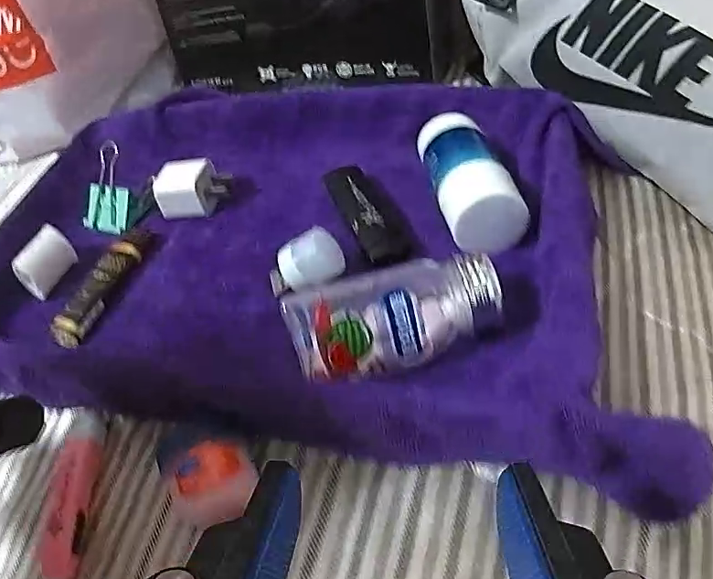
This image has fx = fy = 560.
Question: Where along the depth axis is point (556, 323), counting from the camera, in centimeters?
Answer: About 19 centimeters

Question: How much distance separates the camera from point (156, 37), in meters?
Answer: About 0.41 meters

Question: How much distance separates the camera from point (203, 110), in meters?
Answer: About 0.35 meters

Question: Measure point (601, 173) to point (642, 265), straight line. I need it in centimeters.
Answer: About 7 centimeters

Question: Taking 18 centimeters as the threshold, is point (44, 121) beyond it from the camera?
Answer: Yes

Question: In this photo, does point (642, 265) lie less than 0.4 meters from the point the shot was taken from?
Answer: Yes

